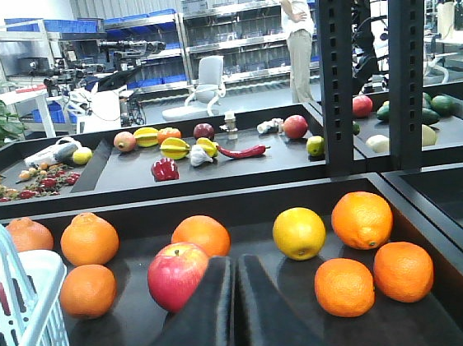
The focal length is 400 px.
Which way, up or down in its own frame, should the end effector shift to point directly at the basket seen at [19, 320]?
down

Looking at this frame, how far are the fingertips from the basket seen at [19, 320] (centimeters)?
30.3

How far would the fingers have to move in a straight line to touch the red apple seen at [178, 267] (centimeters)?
43.9

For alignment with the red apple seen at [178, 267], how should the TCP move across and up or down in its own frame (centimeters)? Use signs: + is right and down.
(-6.9, 22.8)

